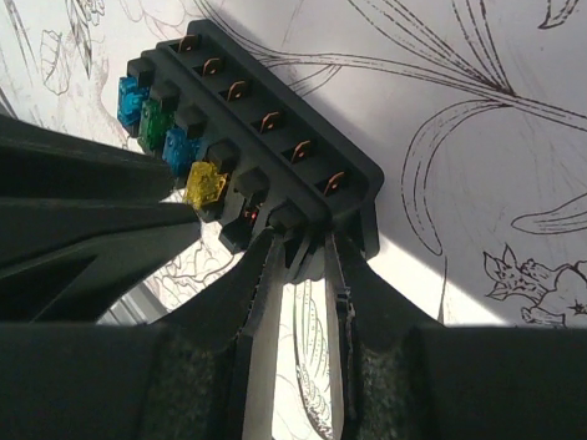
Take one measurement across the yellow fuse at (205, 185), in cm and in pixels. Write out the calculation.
Actual span ≈ 1.2 cm
Edges: (187, 180), (221, 191)
Span in the image = sqrt((221 - 187)^2 + (191 - 180)^2) = 36 px
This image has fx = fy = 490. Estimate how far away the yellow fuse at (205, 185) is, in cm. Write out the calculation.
Distance = focal length * actual span / span in the image = 490 * 1.2 / 36 = 16.3 cm
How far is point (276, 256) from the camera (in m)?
0.122
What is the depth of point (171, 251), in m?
0.136
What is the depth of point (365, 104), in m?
0.145
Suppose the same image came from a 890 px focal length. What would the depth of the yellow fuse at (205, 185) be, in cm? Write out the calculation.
Distance = focal length * actual span / span in the image = 890 * 1.2 / 36 = 29.7 cm
